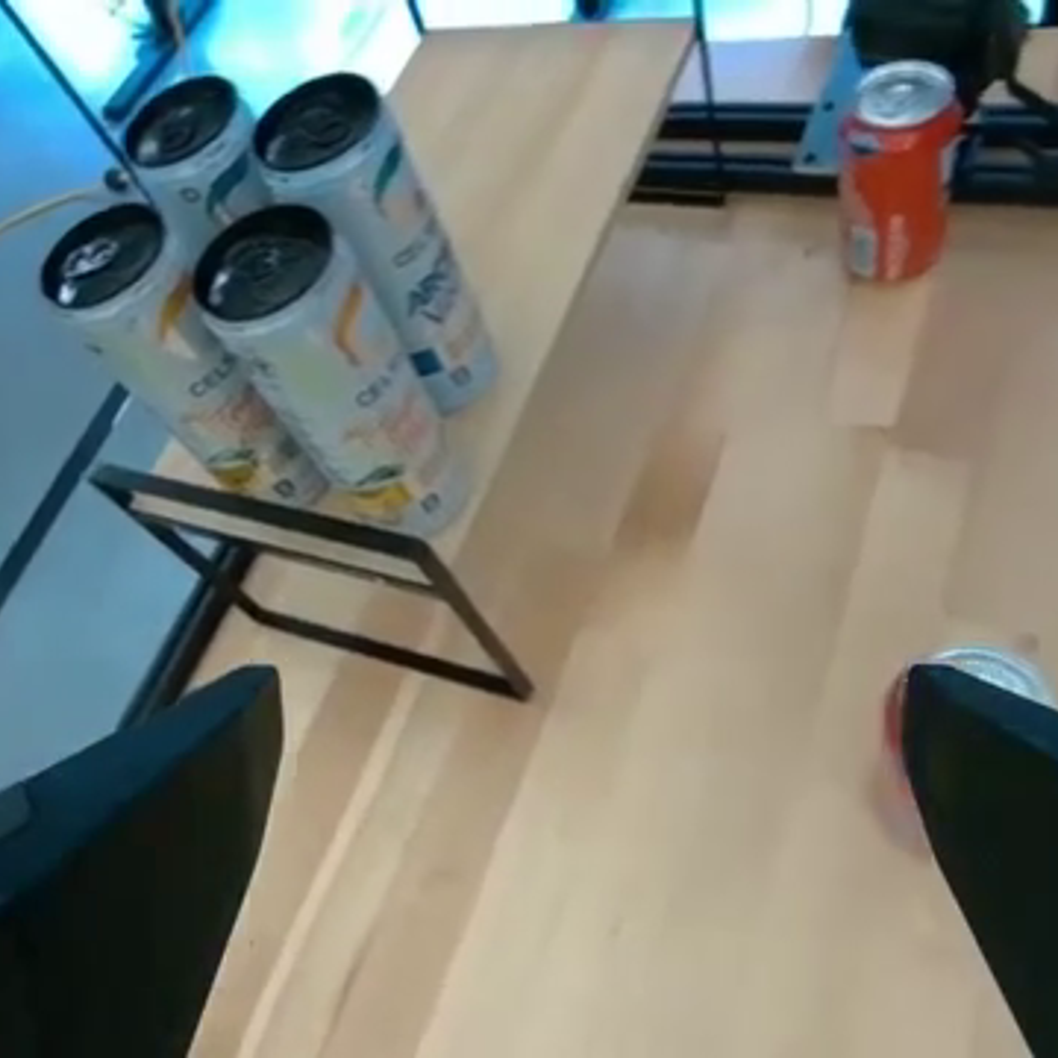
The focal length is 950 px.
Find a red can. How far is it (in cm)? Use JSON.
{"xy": [900, 130], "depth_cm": 52.2}
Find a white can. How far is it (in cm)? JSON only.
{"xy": [330, 148], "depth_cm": 35.6}
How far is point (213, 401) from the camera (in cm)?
39.8
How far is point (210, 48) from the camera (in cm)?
277.1
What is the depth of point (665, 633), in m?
0.543
